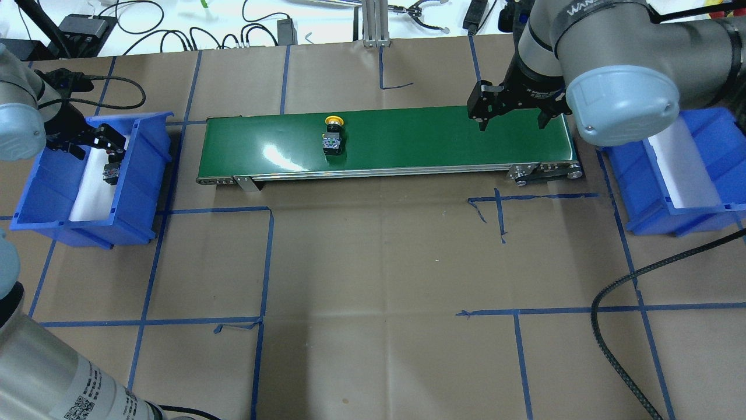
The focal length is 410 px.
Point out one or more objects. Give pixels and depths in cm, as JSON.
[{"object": "black power adapter", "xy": [287, 33], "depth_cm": 120.9}, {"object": "aluminium frame post", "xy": [376, 35], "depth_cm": 103.8}]
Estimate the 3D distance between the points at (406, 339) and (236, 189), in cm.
49.3
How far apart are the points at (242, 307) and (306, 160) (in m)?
0.324
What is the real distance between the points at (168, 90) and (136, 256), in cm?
44.8
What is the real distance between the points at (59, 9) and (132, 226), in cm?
100.9
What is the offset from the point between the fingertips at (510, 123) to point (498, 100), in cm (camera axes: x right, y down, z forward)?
-4.1, -1.7, -7.2
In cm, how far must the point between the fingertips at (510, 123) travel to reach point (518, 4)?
18.3
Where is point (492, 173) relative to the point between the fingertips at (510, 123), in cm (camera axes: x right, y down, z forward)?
4.4, 5.7, 25.0
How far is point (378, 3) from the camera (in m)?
0.946
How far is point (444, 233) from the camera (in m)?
0.847
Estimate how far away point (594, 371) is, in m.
0.726
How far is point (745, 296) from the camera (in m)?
0.770
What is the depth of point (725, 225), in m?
0.795
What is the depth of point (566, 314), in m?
0.768
